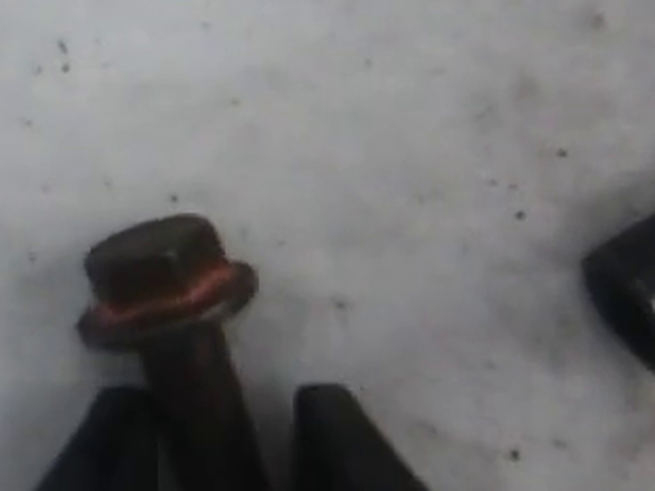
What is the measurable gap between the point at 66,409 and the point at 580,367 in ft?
0.206

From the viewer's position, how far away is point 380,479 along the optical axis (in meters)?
0.097

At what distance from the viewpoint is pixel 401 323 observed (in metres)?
0.127

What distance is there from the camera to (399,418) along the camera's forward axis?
129 millimetres

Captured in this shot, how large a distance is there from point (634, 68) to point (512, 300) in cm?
3.2

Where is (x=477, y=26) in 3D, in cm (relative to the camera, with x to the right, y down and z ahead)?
(1.8, -2.6, 12.4)

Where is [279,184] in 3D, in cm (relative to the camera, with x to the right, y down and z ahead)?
(-0.6, -0.7, 12.2)

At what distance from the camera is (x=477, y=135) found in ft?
0.413

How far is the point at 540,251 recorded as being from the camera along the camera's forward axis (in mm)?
129

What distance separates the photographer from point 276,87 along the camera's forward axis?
0.120 metres

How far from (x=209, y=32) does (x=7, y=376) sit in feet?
0.152

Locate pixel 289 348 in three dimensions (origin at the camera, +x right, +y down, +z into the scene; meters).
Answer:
(-0.005, 0.012, 0.125)

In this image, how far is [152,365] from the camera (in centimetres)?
11.0

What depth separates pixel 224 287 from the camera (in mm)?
105

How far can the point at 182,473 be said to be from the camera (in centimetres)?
11.5

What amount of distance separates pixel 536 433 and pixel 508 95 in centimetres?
4.2

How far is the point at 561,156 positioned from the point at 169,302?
0.174 ft
